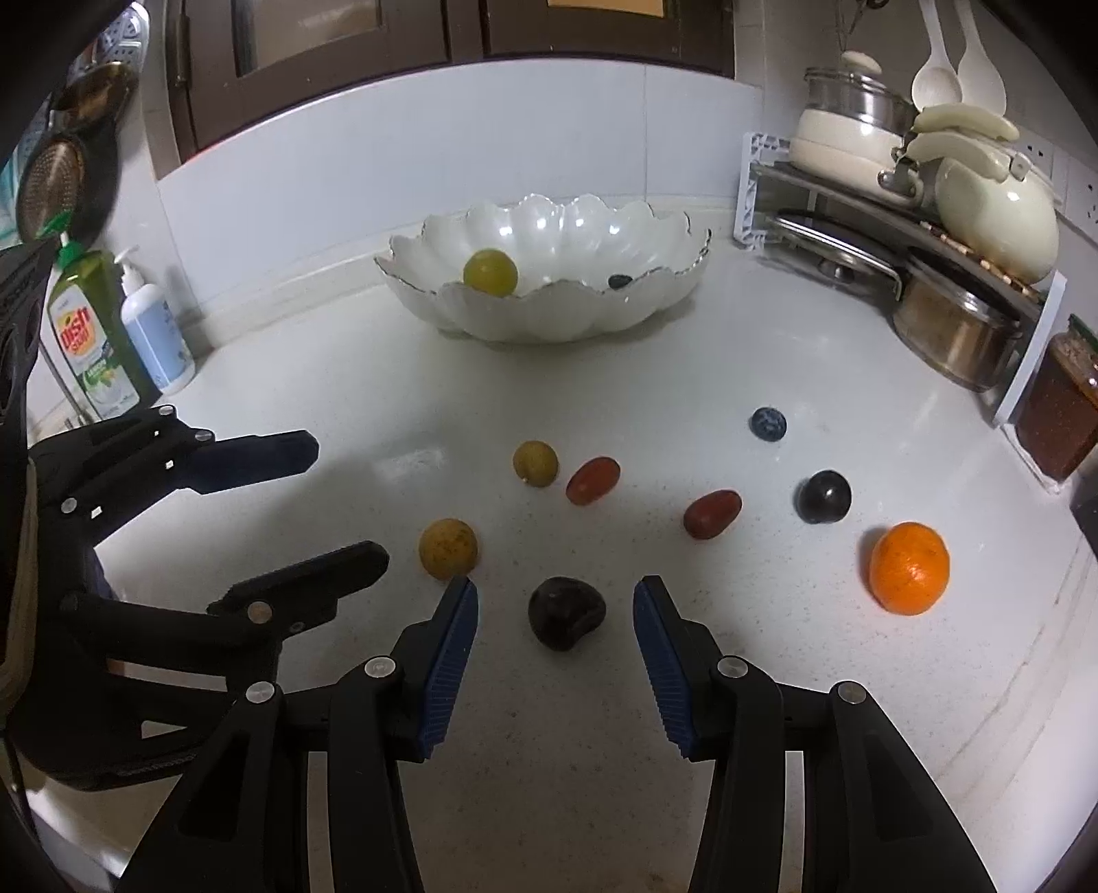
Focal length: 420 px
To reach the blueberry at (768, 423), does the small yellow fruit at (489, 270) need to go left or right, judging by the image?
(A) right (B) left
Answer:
A
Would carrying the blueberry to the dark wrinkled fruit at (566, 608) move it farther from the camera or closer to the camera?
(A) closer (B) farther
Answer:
A
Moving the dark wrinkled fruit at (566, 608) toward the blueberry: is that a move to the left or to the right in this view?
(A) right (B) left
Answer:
A
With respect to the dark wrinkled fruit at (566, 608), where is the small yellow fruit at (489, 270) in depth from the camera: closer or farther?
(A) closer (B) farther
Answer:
B
